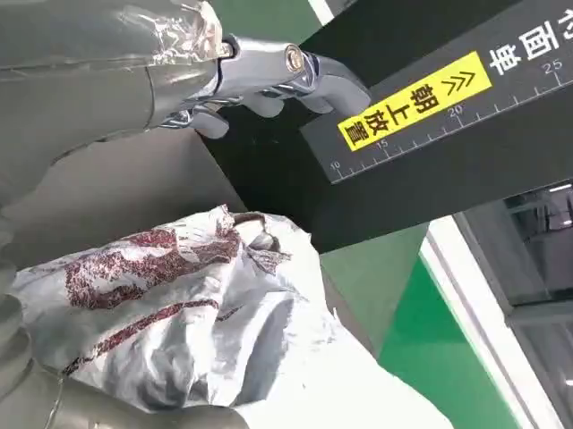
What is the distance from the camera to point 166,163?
0.32 m

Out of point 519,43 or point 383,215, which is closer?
point 519,43

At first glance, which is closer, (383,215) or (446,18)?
(446,18)

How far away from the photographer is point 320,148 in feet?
0.97

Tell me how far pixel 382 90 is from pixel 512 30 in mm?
76

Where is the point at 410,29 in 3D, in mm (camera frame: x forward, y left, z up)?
(227, -73, 109)

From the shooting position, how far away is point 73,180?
0.26 metres

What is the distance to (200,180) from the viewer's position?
34.1 cm

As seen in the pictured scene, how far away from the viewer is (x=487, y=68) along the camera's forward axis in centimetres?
21.7

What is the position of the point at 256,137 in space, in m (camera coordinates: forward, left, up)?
(0.320, 0.025, 0.065)

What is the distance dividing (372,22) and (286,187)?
0.474 ft

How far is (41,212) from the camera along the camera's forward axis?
23.6cm

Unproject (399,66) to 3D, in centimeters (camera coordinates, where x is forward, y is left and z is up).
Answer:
(24.0, -7.0, 9.2)

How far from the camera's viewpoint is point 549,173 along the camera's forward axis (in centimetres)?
22.8

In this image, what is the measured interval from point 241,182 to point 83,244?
148 mm

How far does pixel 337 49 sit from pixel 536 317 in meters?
2.70

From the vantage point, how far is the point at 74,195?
0.837ft

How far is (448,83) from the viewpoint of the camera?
0.757 ft

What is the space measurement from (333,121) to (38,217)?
0.21m

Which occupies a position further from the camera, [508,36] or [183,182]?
[183,182]

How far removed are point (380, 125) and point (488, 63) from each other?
7.2cm
